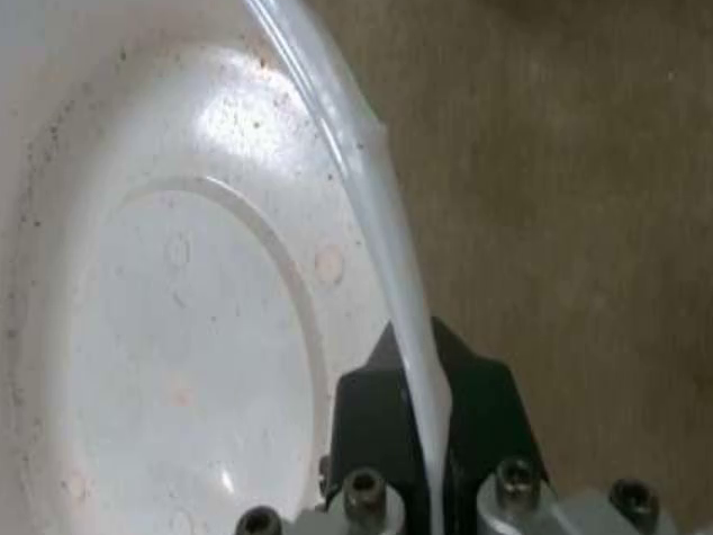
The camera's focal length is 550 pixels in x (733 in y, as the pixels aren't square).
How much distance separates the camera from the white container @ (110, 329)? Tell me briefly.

218 millimeters or so.

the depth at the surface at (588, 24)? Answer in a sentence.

The depth is 662 millimeters.

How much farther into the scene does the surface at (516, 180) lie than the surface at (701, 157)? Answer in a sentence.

My estimate is 124 millimeters.

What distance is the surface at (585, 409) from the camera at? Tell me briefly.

Estimated at 709 millimeters.

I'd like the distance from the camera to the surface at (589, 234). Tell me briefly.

677 millimeters or so.

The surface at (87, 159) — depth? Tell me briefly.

Roughly 211 millimeters.

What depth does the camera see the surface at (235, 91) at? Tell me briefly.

Estimated at 189 millimeters.

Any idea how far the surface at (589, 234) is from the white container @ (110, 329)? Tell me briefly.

Looks like 603 millimeters.

